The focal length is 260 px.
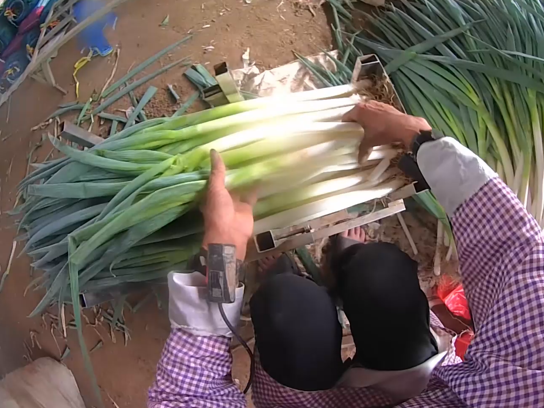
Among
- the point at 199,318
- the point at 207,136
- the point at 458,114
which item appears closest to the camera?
the point at 199,318

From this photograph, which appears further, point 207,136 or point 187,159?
point 207,136

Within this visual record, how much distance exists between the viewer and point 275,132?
392mm

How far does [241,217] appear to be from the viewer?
0.361 m

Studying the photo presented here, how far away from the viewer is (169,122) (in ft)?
1.537

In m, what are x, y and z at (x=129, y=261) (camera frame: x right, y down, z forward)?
(-0.287, 0.114, 0.455)

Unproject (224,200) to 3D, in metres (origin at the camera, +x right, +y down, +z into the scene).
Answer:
(-0.064, -0.005, 0.350)

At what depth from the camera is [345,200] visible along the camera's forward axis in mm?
485

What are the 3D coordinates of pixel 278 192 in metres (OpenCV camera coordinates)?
(0.011, -0.020, 0.452)

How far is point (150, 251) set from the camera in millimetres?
457

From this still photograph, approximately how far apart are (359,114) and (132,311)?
98.1 centimetres

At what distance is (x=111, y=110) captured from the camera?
0.914 meters

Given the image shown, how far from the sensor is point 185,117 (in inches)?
18.42

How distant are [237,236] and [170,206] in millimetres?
120

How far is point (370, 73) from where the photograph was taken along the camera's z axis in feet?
1.514

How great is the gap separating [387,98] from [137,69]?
1031 millimetres

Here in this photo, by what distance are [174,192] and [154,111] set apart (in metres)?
0.703

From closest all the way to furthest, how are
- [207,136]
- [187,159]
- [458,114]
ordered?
[187,159]
[207,136]
[458,114]

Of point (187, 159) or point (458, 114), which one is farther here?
point (458, 114)

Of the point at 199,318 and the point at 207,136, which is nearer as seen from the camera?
the point at 199,318

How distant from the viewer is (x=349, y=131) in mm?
407

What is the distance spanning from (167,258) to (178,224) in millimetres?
94

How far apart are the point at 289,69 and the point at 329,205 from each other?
1.905 feet
